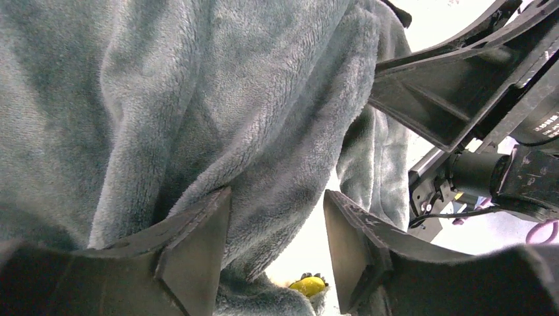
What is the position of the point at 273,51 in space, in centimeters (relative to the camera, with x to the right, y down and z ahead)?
(-0.4, -5.8, 14.9)

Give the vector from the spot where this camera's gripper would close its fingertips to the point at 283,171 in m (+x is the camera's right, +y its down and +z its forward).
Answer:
(0.003, -0.013, -0.003)

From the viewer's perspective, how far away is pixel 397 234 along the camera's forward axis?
8.6cm

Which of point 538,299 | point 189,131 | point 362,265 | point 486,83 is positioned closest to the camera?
point 538,299

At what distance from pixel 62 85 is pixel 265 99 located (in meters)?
0.095

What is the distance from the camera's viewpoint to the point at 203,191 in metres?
0.129

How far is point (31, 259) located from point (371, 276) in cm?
6.9

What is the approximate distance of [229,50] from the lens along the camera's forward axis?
5.84 inches

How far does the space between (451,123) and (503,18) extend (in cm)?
8.3

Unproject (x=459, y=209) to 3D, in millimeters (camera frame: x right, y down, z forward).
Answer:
(289, 79, 454)

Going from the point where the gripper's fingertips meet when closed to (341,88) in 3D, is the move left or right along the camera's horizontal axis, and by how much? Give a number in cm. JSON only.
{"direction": "right", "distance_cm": 3.4}

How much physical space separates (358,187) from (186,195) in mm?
228

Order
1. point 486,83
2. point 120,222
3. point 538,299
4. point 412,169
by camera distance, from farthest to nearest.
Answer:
point 412,169 > point 486,83 > point 120,222 > point 538,299

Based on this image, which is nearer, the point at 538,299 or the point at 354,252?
the point at 538,299

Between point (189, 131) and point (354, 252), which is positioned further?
point (189, 131)

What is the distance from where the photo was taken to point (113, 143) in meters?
0.137

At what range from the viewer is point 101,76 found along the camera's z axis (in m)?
0.131

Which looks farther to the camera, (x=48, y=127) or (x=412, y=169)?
(x=412, y=169)

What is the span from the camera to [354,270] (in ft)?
0.296

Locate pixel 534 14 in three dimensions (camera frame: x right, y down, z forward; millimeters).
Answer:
(134, -78, 148)

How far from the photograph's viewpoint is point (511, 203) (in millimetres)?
328

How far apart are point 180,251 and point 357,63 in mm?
125

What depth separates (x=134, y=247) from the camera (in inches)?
2.85

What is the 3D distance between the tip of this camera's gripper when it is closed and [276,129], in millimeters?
35

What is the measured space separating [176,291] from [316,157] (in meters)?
0.091

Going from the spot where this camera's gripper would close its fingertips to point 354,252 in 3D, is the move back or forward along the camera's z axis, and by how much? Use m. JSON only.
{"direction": "back", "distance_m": 0.060}

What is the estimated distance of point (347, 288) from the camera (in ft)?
0.328
